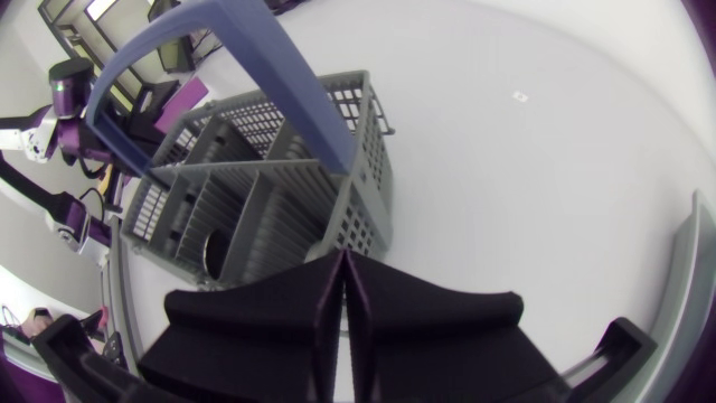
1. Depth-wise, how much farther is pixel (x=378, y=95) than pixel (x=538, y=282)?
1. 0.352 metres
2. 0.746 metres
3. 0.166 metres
3
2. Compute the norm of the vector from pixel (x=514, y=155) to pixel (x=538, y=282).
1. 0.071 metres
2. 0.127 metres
2
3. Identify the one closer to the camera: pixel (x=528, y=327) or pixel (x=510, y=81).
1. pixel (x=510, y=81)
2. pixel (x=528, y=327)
2
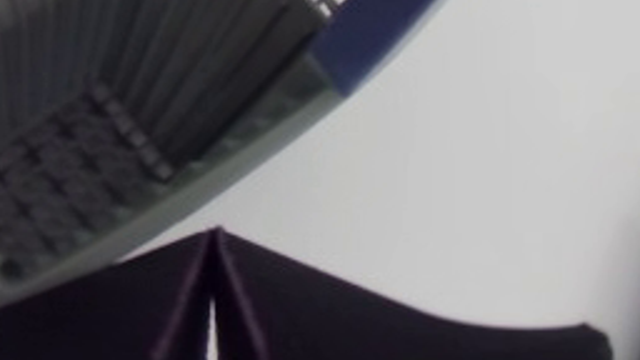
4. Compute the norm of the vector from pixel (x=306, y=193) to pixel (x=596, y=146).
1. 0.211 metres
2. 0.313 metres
1
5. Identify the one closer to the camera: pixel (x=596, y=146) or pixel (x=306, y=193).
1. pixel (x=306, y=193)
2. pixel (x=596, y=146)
1
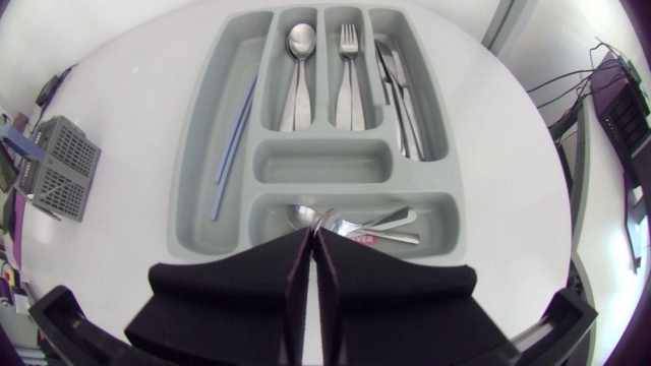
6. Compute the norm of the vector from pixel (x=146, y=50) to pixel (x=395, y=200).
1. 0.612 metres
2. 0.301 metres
1
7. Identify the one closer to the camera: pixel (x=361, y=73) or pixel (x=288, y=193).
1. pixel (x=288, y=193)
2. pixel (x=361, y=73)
1
